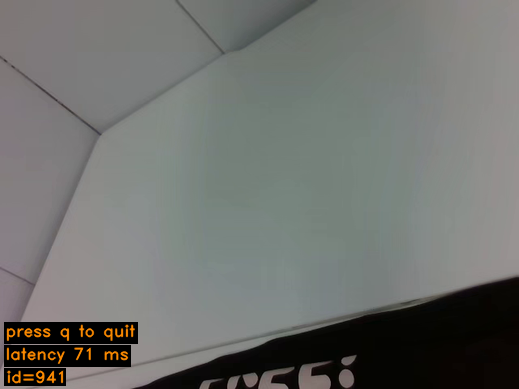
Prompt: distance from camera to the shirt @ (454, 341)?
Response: around 35.2 cm

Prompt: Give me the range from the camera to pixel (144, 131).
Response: around 96.3 cm

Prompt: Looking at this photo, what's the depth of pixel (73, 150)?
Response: around 106.0 cm

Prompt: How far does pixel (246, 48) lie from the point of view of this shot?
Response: around 86.1 cm

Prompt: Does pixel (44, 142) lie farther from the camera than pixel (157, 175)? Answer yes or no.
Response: yes

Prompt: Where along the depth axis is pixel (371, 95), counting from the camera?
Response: around 57.4 cm

